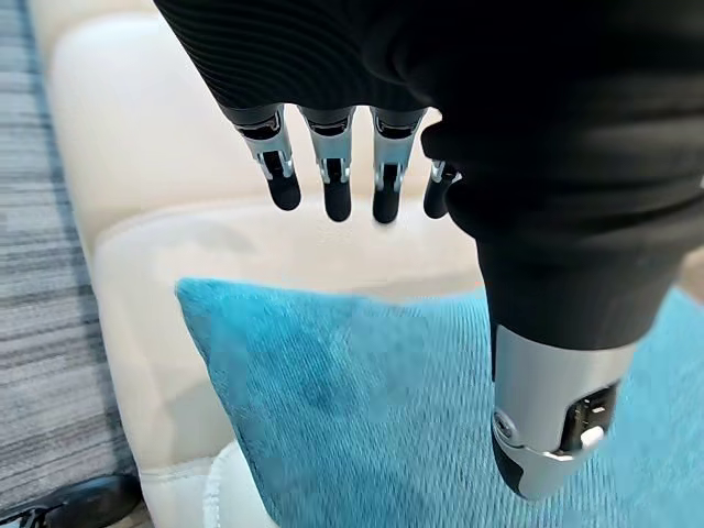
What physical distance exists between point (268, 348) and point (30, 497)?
1.615 ft

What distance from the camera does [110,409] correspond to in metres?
0.508

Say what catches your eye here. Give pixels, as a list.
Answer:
- blue cushion (419, 430)

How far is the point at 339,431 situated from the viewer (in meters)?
0.181

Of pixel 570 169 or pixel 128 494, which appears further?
pixel 128 494

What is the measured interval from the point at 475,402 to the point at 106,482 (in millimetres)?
544

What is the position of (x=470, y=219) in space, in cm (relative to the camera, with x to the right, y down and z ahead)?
(2.0, -1.1, 6.2)

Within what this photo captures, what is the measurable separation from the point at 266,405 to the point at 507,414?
146 mm

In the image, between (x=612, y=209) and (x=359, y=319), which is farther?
(x=359, y=319)

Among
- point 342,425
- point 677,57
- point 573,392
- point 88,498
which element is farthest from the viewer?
point 88,498

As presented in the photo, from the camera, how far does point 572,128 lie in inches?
1.87

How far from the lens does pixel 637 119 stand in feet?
0.151

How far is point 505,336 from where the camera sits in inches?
2.74

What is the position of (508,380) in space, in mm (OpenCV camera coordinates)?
(32, 21, 74)

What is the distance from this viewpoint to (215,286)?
21.7 centimetres

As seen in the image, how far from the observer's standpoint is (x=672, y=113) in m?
0.046

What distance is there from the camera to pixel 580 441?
0.237 feet
